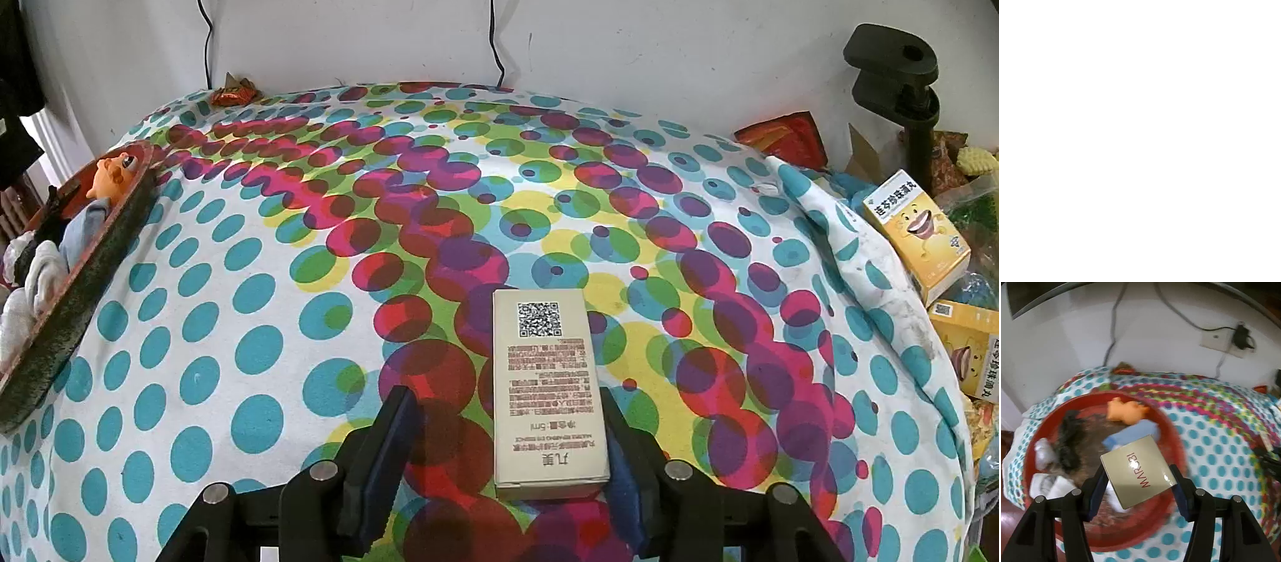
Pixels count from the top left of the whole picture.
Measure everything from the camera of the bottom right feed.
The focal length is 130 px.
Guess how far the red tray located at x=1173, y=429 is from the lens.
24cm.
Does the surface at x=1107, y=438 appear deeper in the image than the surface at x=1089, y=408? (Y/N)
N
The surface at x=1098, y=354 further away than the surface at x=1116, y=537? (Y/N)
Y
